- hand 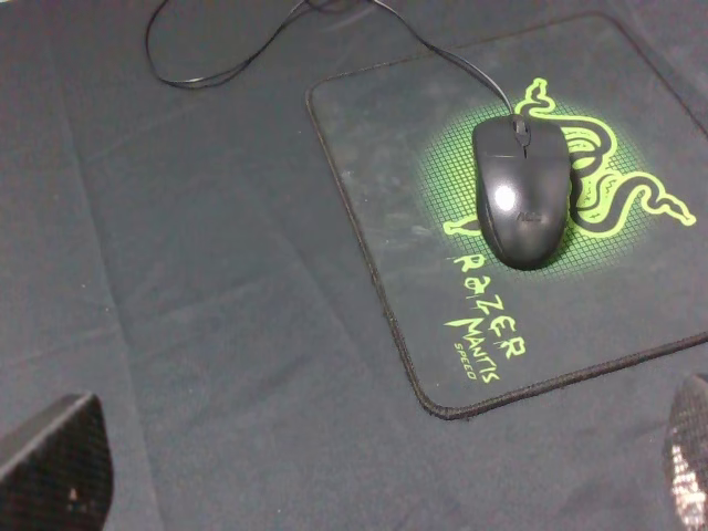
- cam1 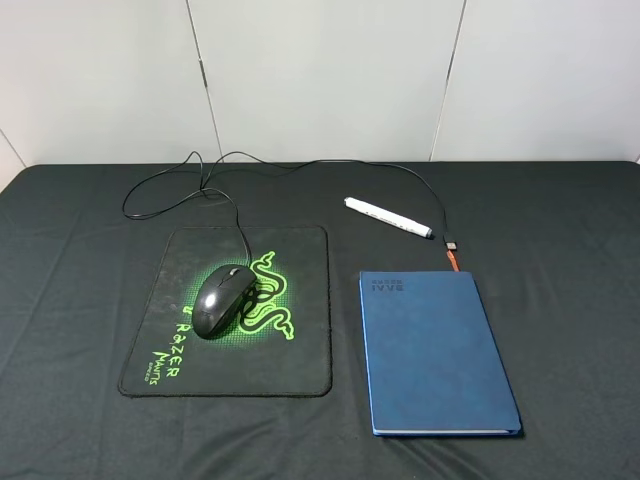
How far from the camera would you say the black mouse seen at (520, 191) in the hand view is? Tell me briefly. Approximately 39.3 cm.
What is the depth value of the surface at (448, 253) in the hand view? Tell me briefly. 41.2 cm, roughly.
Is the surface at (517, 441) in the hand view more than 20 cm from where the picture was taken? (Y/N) Y
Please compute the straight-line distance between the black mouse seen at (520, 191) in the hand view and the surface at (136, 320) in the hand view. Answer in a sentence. I get 23.9 cm.
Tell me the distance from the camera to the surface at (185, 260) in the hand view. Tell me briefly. 42.2 cm, roughly.
